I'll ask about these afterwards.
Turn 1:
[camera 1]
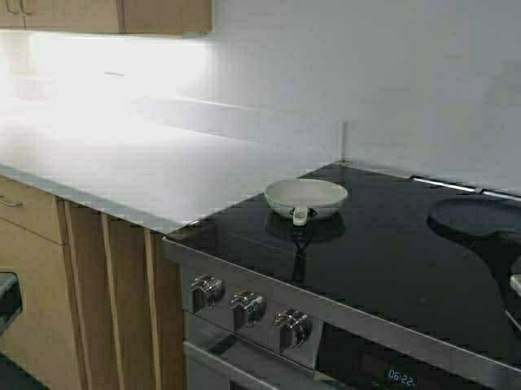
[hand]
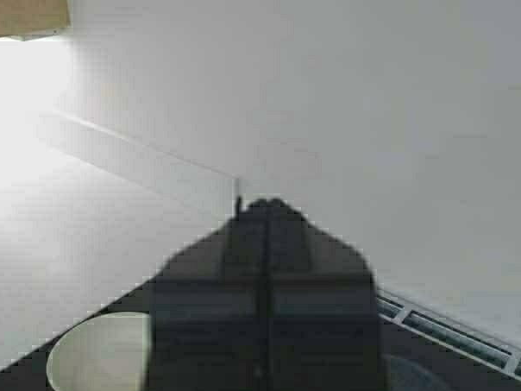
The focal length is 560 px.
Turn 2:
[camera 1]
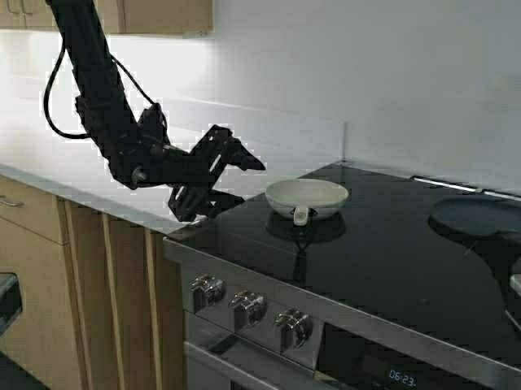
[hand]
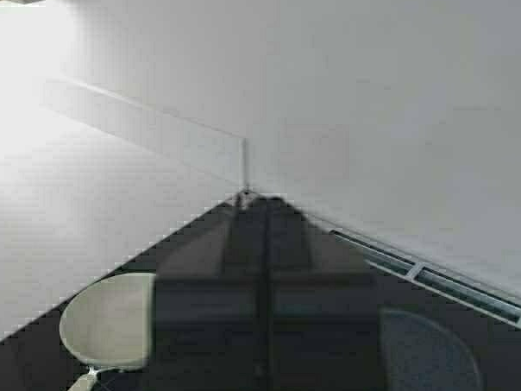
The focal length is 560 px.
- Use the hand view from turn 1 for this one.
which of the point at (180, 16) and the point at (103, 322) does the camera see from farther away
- The point at (180, 16).
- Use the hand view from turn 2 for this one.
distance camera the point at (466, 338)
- 28.8 inches.
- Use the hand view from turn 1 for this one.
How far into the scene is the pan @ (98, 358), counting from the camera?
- 29.2 inches.
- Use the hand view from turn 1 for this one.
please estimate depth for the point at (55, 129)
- 50.7 inches.
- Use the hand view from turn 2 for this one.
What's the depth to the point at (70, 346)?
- 26.7 inches.
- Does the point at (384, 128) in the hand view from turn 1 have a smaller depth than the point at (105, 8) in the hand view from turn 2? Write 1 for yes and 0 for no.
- 1
